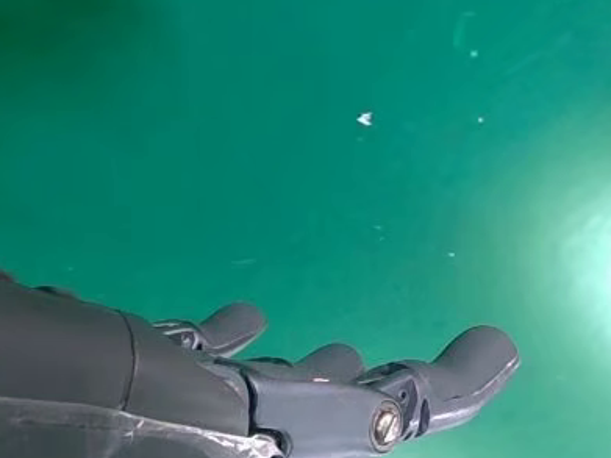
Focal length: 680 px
Need the farther of the spot at [35, 63] and the spot at [253, 88] from the camera. Answer in a sentence.
Answer: The spot at [253, 88] is the farther one.
From where this photo was taken, how far away is the spot at [396, 17]? Tell me briefly.
Answer: Roughly 20.3 cm from the viewpoint.
Let me check the distance from the spot at [286, 160] to the spot at [242, 32]. Tell me briefly.
Answer: Straight line: 4.2 cm.
Quick one: the spot at [530, 375] or the spot at [191, 169], which is farther out from the camera? Answer in a sentence.
Answer: I'd go with the spot at [530, 375].
Need depth of the spot at [242, 32] from the camera. Tell me briefly.
Answer: Roughly 18.5 cm from the viewpoint.
